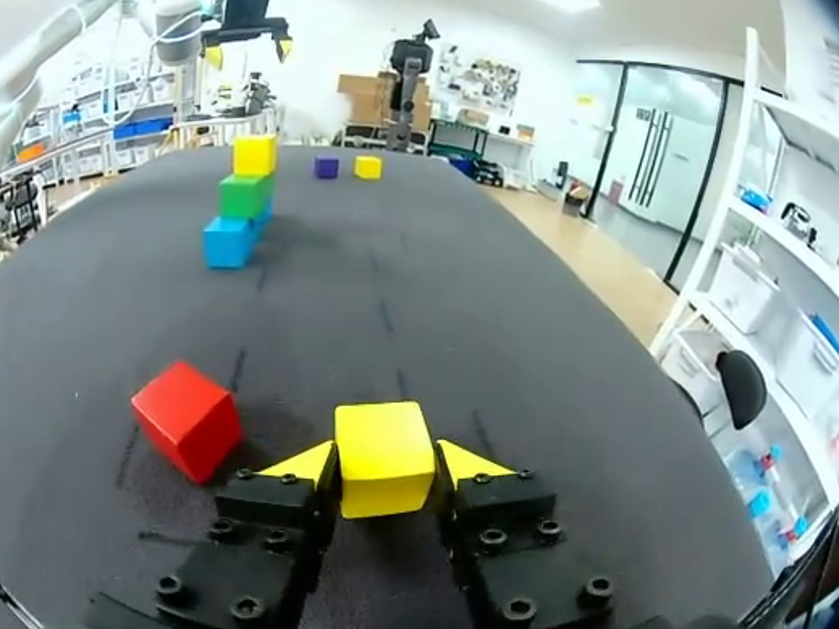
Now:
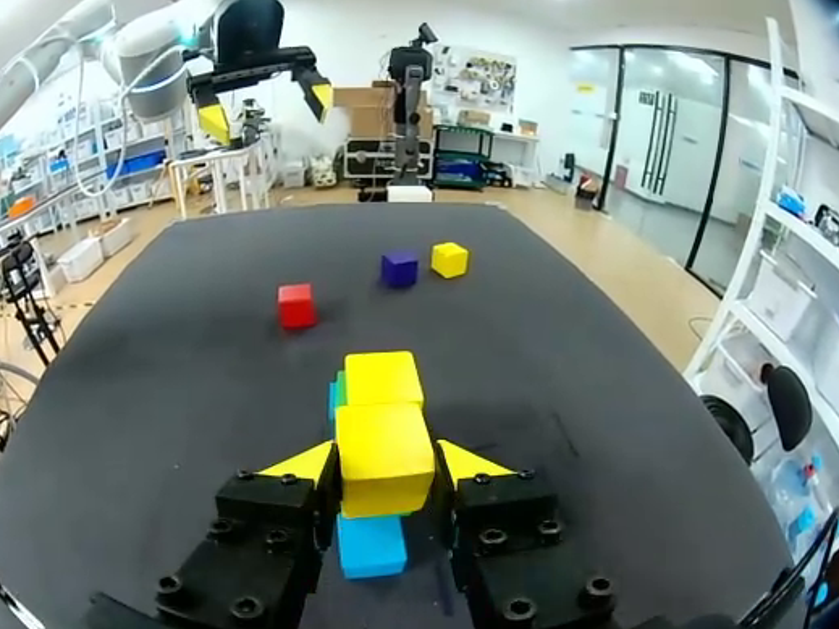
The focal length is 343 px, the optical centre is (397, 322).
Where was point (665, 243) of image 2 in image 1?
[646, 255]
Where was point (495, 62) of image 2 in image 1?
[500, 66]
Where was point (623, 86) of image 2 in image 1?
[622, 101]
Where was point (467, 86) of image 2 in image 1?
[470, 86]
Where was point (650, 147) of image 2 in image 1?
[641, 162]
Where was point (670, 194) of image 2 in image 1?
[656, 208]
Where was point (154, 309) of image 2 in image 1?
[149, 184]
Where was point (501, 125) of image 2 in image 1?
[499, 127]
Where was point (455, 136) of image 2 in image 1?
[451, 132]
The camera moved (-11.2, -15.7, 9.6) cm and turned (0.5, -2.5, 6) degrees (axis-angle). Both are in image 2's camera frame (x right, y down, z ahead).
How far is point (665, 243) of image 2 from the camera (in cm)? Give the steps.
In image 1: (646, 255)
Lens distortion: too large to triangulate
Depth by eye ≈ 282.2 cm
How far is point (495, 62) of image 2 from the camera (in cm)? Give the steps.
In image 1: (500, 66)
Lens distortion: too large to triangulate
Depth by eye ≈ 342.9 cm
